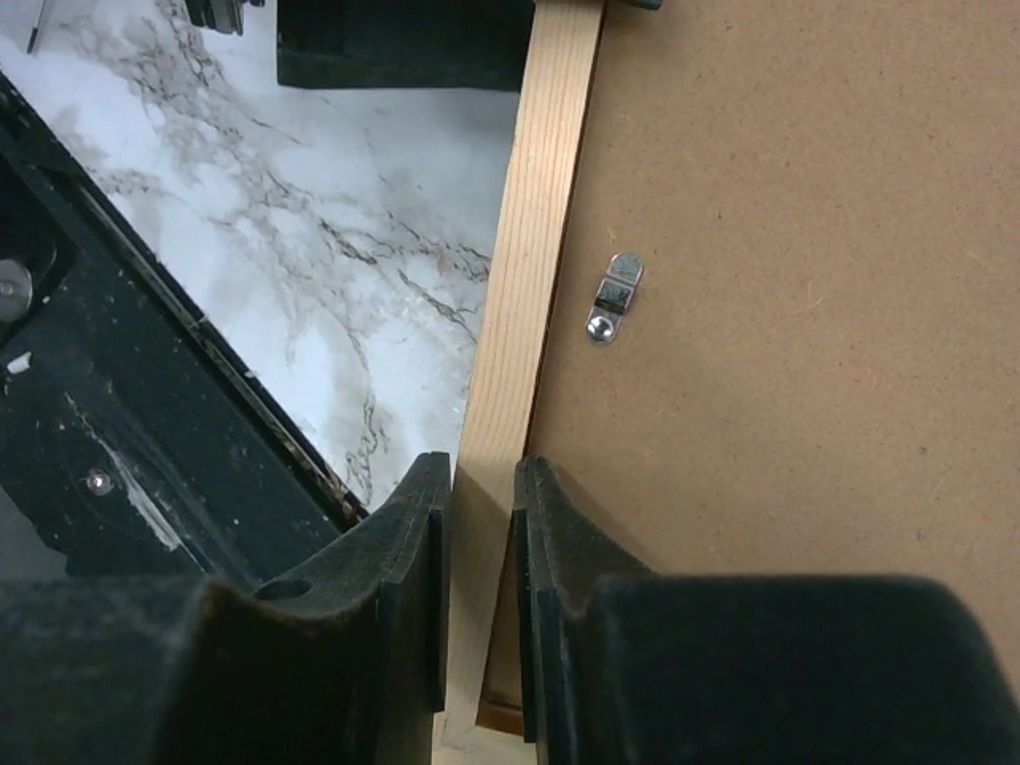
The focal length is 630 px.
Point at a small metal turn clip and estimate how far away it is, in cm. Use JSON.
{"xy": [625, 271], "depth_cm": 14.3}
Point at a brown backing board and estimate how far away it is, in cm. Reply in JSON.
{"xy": [799, 407], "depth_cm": 14.5}
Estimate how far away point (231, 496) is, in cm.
26.5
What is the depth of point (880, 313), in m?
0.14
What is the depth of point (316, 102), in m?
0.25
